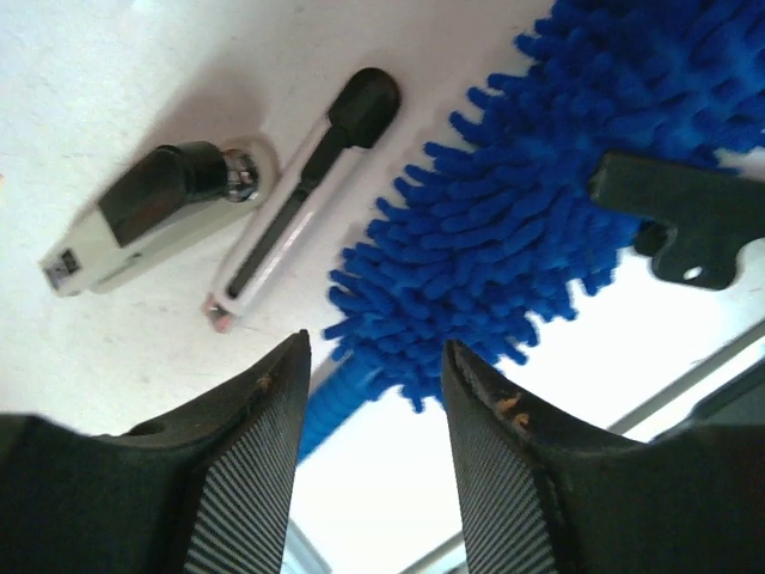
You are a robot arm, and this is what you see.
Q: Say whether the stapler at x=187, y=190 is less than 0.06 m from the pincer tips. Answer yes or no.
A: No
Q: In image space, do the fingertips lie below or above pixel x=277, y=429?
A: Above
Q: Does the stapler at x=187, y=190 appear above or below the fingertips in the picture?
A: Above
